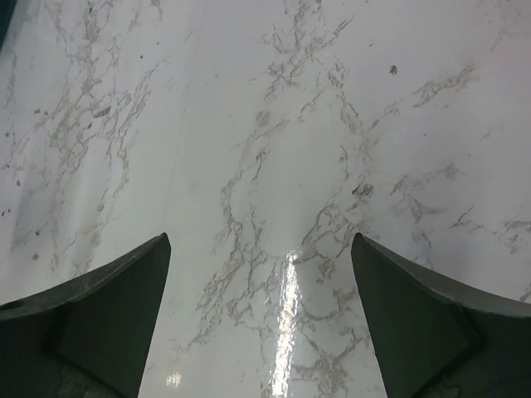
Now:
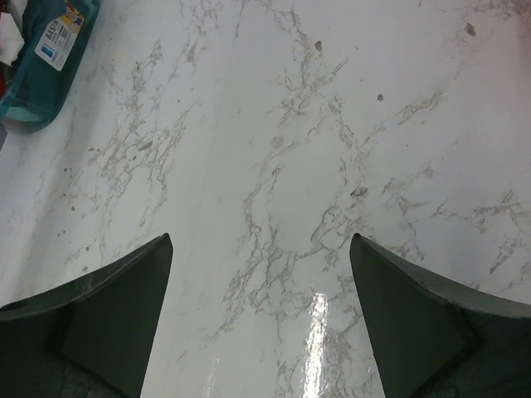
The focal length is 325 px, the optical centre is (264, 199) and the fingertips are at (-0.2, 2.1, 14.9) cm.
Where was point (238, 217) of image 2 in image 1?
[215, 209]
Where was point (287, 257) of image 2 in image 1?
[273, 263]
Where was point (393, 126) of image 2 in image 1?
[409, 108]
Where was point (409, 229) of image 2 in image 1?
[423, 240]
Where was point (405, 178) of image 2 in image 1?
[420, 177]
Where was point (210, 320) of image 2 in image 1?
[182, 329]
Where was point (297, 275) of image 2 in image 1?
[285, 286]
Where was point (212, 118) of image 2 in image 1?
[183, 83]
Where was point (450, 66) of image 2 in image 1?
[486, 33]
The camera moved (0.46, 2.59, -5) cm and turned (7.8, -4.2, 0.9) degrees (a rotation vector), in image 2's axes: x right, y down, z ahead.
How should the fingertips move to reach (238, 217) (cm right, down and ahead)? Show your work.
Same point in image 1: (215, 209)
Lens distortion: small
Corrected for the turn = (215, 209) rotated by (-7.8, 4.2, -0.9) degrees = (239, 254)
Disparity in y = 254 − 217 = 37 px
Pixels from centre = 254 − 199 = 55 px
Depth = (focal length × move down − pixels from centre × move ahead) / disparity = (325 × 2.59 − 55 × (-5)) / 37 = (841.75 − (-275)) / 37 = 1116.75 / 37 = 30.2 cm
Right of the camera = (x − centre x) × depth / focal length = (238 − 264) × 30.2 / 325 = -2.4 cm
Down from the camera = (y − centre y) × depth / focal length = (217 − 199) × 30.2 / 325 = 1.7 cm
From the fingertips = (right, down, depth) − fingertips = (-2.4, 1.7, 30.2) − (-0.2, 2.1, 14.9) = (-2.2, -0.4, 15.3) cm
Between the fingers? no
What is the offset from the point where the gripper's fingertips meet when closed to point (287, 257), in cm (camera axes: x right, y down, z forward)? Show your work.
Same point in image 1: (273, 263)
Lens distortion: small
Corrected for the turn = (273, 263) rotated by (-7.8, 4.2, -0.9) degrees = (299, 311)
Disparity in y = 311 − 257 = 54 px
Pixels from centre = 311 − 199 = 112 px
Depth = (focal length × move down − pixels from centre × move ahead) / disparity = (325 × 2.59 − 112 × (-5)) / 54 = (841.75 − (-560)) / 54 = 1401.75 / 54 = 26.0 cm
Right of the camera = (x − centre x) × depth / focal length = (287 − 264) × 26.0 / 325 = 1.8 cm
Down from the camera = (y − centre y) × depth / focal length = (257 − 199) × 26.0 / 325 = 4.6 cm
From the fingertips = (right, down, depth) − fingertips = (1.8, 4.6, 26.0) − (-0.2, 2.1, 14.9) = (2.0, 2.5, 11.1) cm
Between the fingers? no
